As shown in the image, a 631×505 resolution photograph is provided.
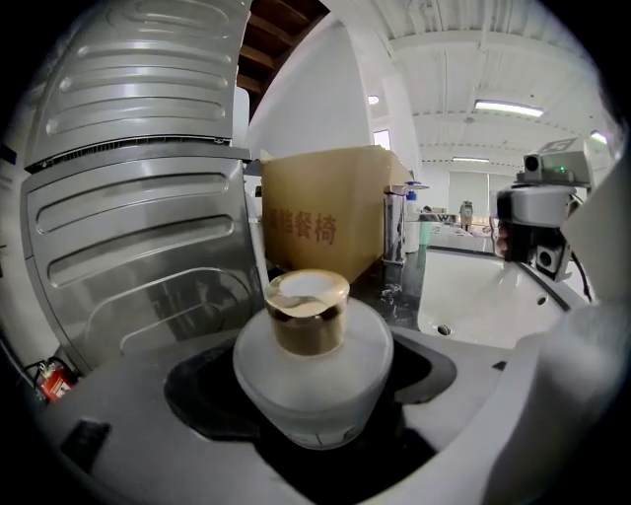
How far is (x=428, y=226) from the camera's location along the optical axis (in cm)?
44.5

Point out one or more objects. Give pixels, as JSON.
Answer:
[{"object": "bottle", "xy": [314, 380]}]

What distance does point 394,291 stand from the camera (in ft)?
0.711

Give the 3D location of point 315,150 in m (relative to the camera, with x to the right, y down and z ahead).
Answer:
(-0.011, -0.802, 1.045)

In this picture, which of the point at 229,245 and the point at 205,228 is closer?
the point at 205,228

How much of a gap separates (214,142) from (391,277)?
0.476m

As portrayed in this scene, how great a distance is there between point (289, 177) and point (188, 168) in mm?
326

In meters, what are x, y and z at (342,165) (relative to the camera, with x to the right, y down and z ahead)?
(0.071, -0.236, 0.369)

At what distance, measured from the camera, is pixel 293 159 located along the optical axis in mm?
457

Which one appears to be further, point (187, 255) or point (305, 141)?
point (305, 141)

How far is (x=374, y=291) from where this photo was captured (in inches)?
8.85

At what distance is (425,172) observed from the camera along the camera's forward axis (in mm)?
4832

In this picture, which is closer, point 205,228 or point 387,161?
point 205,228

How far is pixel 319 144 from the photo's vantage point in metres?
1.004

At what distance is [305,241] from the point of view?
517 mm

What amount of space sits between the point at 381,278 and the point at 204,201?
15.46 inches

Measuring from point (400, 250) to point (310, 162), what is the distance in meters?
0.364

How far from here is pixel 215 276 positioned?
307 millimetres
